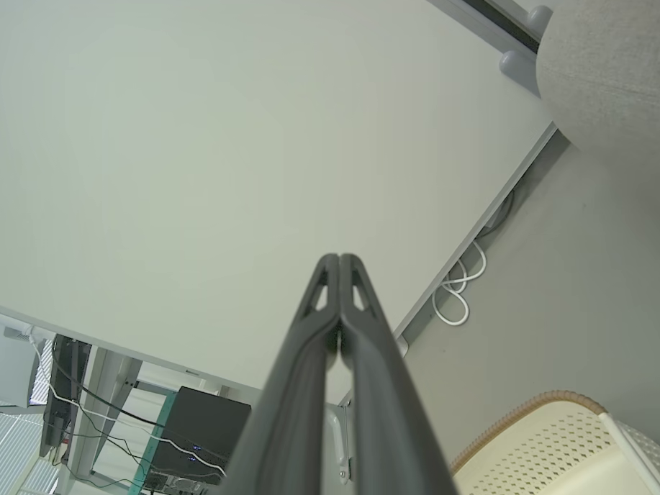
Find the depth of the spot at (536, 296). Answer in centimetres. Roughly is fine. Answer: 64
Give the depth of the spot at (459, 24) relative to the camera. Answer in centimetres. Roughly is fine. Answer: 58
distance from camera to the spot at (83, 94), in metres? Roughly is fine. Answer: 0.61
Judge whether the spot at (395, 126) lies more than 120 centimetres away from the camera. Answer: No
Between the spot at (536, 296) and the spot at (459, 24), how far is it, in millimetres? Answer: 500
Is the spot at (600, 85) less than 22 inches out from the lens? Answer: Yes
